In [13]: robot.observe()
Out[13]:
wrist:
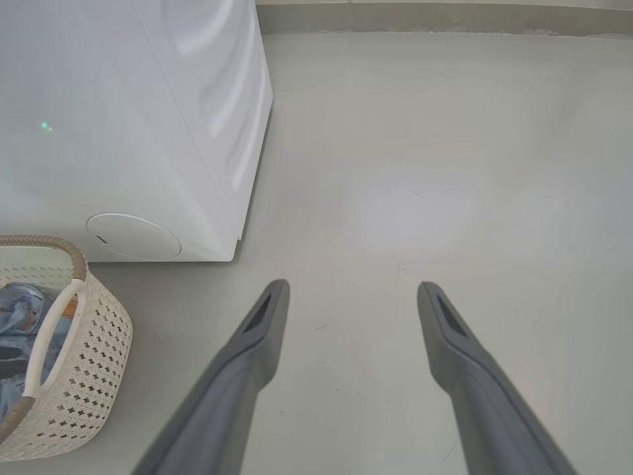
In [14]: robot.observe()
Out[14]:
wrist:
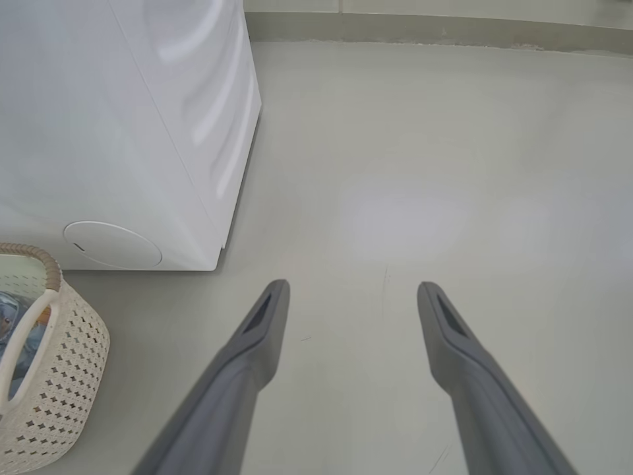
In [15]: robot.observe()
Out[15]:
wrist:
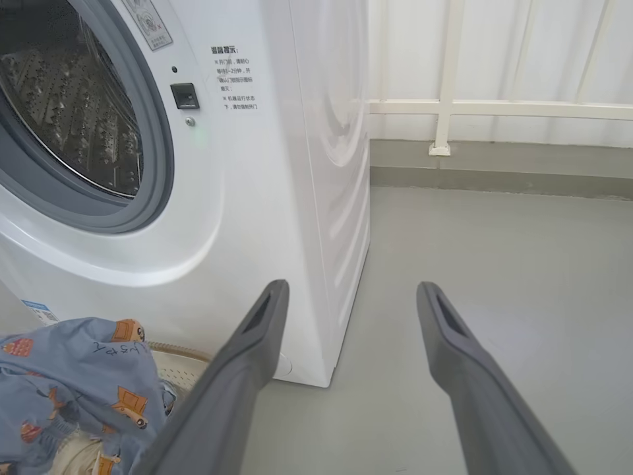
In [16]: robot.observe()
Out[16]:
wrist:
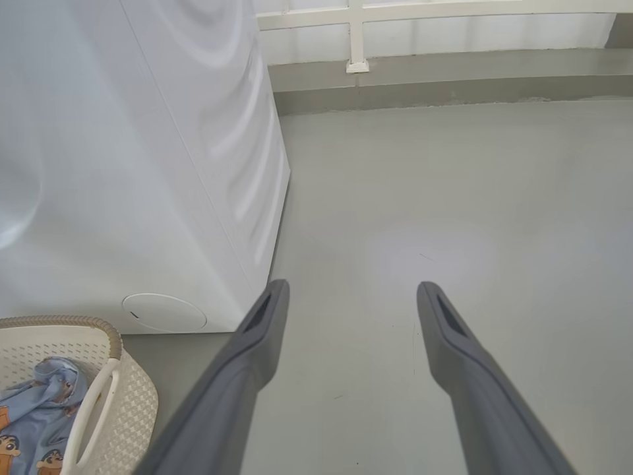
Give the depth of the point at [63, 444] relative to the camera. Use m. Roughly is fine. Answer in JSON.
{"estimate_m": 0.38}
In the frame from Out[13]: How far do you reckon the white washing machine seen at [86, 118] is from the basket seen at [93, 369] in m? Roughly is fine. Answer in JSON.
{"estimate_m": 0.24}
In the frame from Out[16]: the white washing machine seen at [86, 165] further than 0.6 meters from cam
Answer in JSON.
{"estimate": false}
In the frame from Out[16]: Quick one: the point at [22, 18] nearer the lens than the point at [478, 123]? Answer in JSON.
{"estimate": true}
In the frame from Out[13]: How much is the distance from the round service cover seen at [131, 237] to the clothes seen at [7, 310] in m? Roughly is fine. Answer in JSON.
{"estimate_m": 0.18}
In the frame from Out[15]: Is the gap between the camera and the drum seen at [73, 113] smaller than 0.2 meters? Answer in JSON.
{"estimate": false}
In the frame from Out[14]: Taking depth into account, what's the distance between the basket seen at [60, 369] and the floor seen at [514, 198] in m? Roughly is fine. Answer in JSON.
{"estimate_m": 0.62}
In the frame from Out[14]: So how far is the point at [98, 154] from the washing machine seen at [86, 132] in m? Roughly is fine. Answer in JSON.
{"estimate_m": 0.02}
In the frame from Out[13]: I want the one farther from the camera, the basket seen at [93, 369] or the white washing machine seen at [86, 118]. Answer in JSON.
{"estimate": "basket"}
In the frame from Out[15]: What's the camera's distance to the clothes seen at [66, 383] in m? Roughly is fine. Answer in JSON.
{"estimate_m": 0.30}
